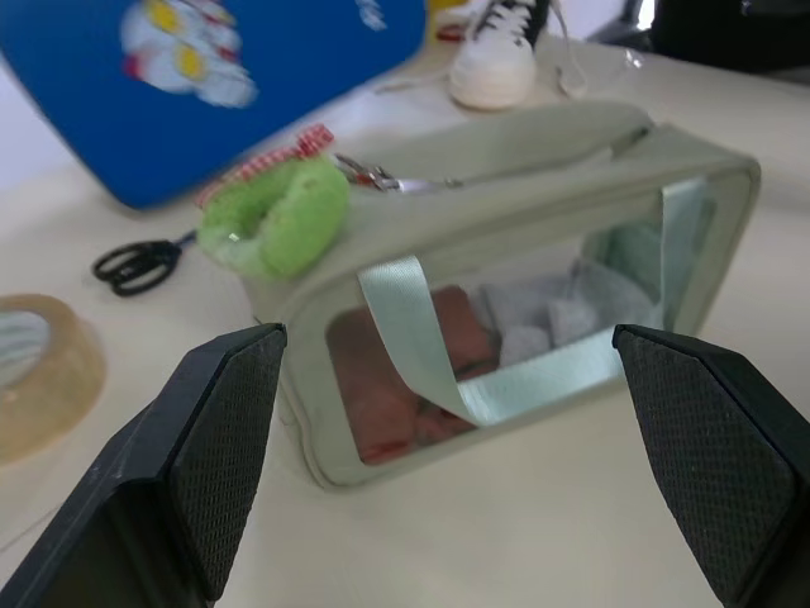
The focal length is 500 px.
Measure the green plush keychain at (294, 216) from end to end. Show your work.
Physical size: about 5.9 cm
Opposite edges: (207, 252), (348, 195)
Size in the image = sqrt((348 - 207)^2 + (252 - 195)^2) = 152 px
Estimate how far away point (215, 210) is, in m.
0.193
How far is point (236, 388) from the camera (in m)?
0.076
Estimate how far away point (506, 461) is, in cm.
27.6
